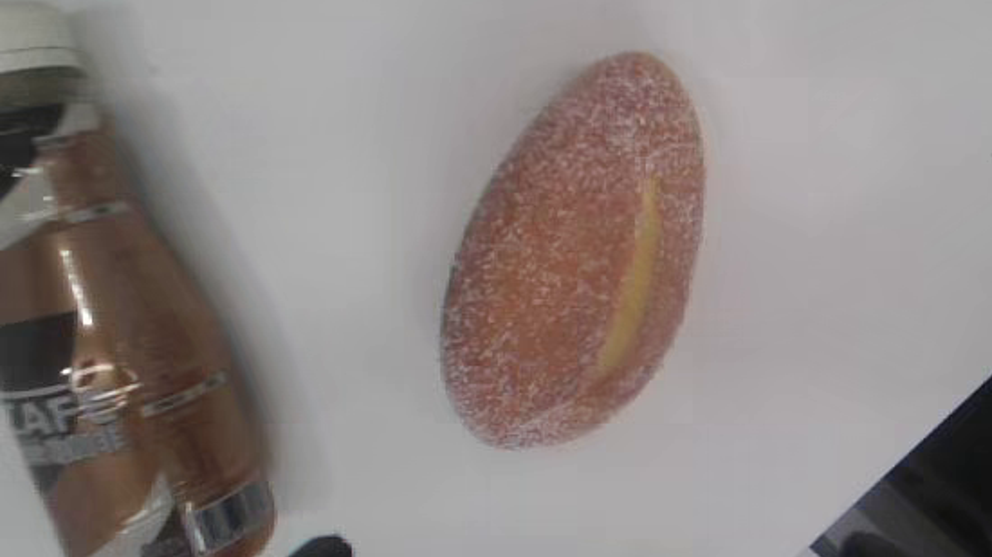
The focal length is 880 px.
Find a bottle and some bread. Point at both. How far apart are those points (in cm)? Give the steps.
Bottle: pixel (121, 399), depth ≈ 23.5 cm
Bread: pixel (570, 276), depth ≈ 21.4 cm
Offset across the image ≈ 12.2 cm
Depth offset = 23.5 − 21.4 = 2.1 cm
Total distance = √(offset across the image² + depth offset²) = √(12.2² + 2.1²) = 12.4 cm
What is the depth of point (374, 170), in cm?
26.9
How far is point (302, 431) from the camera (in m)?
0.29
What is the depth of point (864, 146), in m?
0.26
